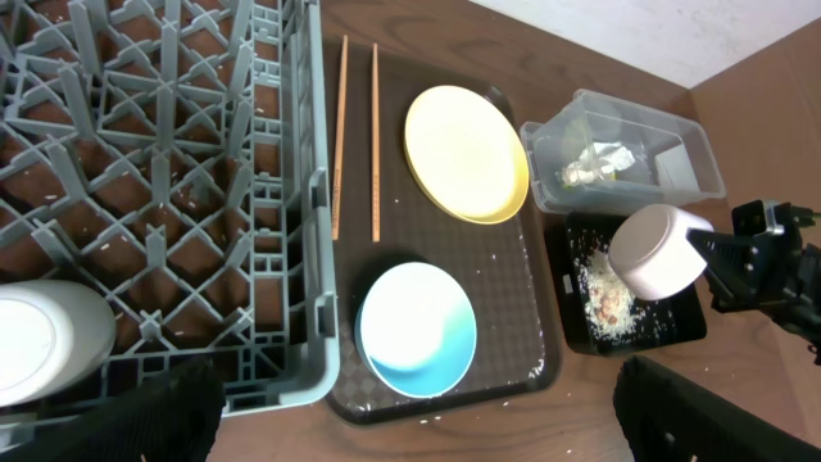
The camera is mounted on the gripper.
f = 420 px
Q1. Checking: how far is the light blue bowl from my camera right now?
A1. 420 millimeters

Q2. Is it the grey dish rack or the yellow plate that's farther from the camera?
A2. the yellow plate

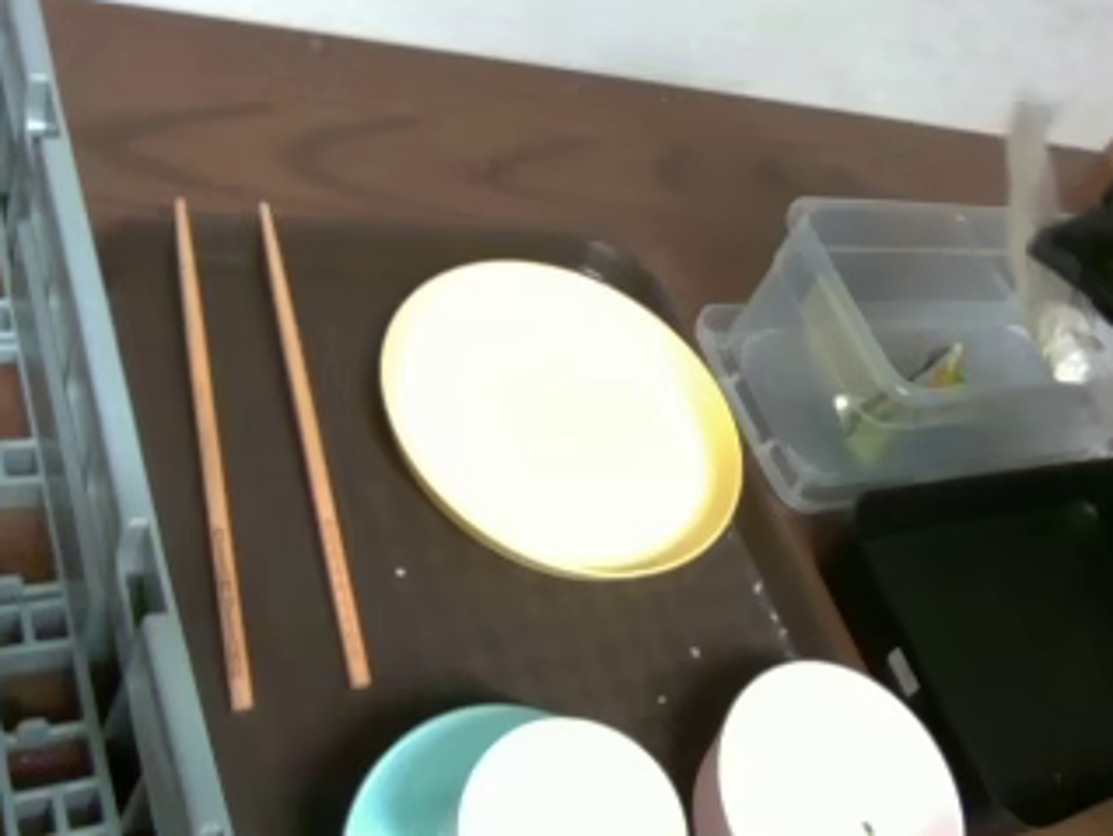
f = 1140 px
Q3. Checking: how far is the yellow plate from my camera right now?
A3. 559 millimeters

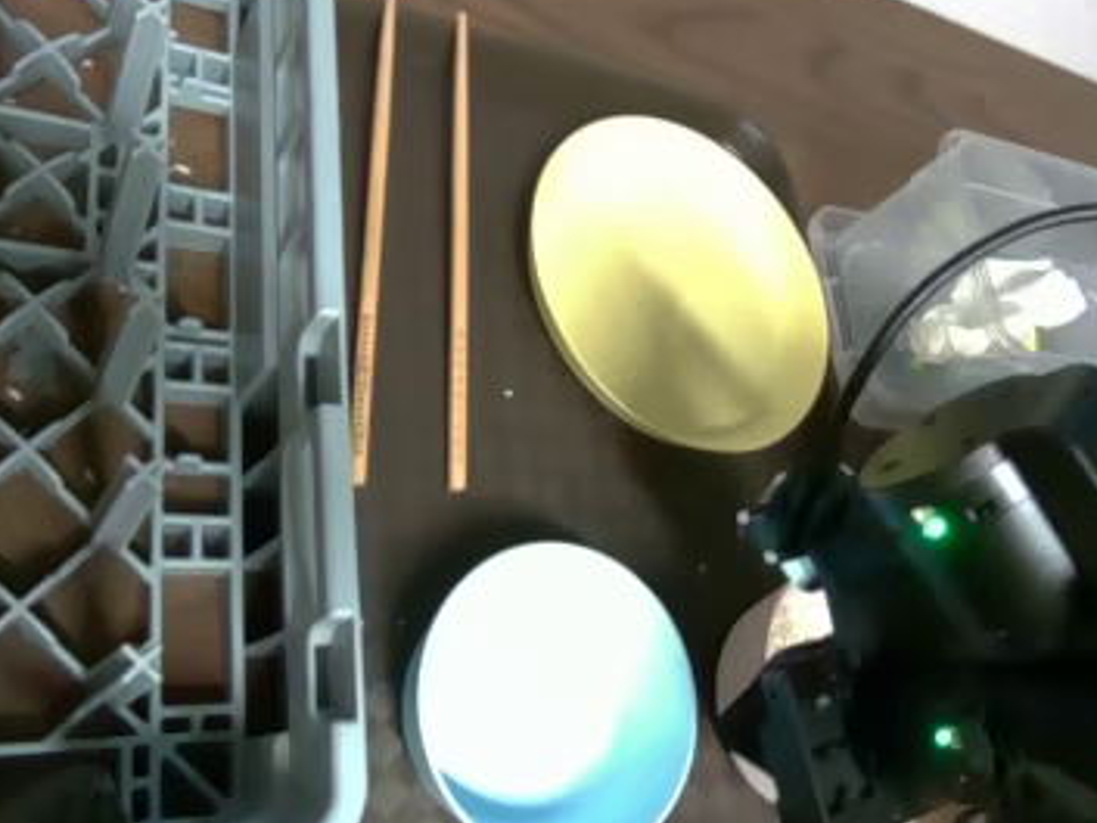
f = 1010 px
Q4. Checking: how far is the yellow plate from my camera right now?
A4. 529 millimeters

